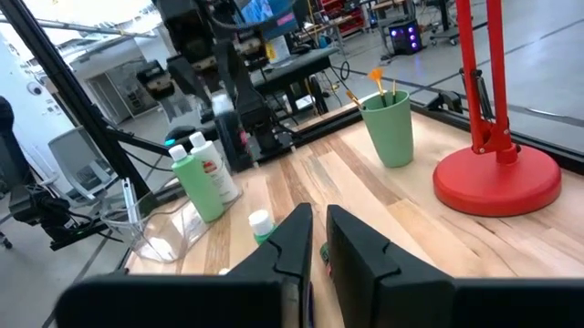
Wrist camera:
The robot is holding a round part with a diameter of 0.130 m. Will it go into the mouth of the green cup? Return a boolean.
false
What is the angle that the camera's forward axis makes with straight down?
65 degrees
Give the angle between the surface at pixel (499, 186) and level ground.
4 degrees
